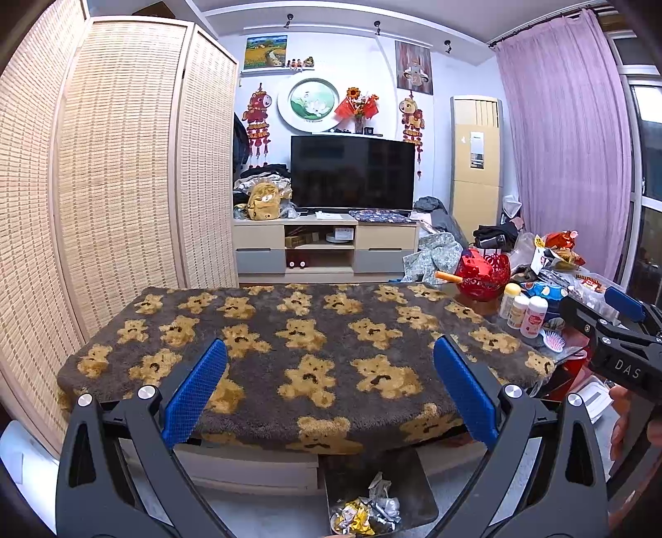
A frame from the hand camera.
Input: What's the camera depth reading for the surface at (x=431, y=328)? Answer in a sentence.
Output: From the viewpoint of this photo, the surface at (x=431, y=328) is 58 cm away.
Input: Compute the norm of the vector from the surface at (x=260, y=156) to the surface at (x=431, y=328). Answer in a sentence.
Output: The real-world distance between the surface at (x=260, y=156) and the surface at (x=431, y=328) is approximately 206 cm.
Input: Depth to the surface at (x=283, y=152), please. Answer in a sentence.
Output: The distance between the lens and the surface at (x=283, y=152) is 206 cm.
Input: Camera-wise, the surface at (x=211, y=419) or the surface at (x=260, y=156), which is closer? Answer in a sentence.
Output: Between the surface at (x=211, y=419) and the surface at (x=260, y=156), the one that comes first in depth is the surface at (x=211, y=419).
